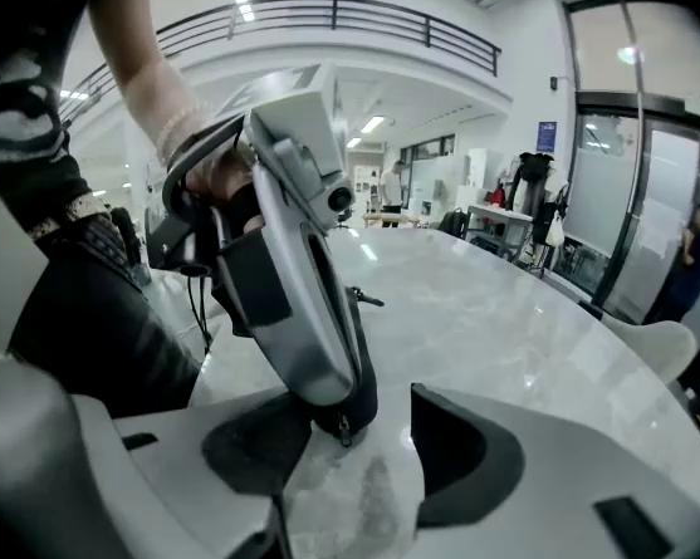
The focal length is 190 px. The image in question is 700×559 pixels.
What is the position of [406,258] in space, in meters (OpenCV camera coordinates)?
(0.133, -0.052, 0.437)

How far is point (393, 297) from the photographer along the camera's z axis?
0.293 m

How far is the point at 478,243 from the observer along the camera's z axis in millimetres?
2421

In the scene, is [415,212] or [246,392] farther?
[415,212]

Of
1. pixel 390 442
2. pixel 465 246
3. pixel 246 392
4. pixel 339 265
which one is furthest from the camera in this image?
pixel 465 246

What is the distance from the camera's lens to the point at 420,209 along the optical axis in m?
4.800

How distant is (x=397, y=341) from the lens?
0.691 feet

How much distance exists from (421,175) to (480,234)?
368.3 cm

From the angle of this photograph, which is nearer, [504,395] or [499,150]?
[504,395]

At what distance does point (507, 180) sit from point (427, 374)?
3121mm

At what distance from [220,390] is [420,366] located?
20.7 centimetres

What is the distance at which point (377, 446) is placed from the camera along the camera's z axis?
0.110m

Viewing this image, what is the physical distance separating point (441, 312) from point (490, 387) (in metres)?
0.127

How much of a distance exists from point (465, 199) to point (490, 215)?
3.960 feet

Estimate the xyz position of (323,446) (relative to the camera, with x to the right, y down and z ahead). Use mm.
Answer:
(-22, 125, 112)

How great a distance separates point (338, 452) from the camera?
10.7 cm

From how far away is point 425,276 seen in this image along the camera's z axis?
353 mm

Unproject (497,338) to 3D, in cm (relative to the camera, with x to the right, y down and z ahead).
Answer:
(19.1, 7.4, 19.9)

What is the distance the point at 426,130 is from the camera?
3933 millimetres

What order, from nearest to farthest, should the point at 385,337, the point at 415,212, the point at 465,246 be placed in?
the point at 385,337, the point at 465,246, the point at 415,212

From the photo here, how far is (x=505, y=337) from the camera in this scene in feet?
0.655

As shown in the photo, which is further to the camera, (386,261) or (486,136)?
(486,136)

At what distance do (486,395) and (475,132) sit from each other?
4228 mm
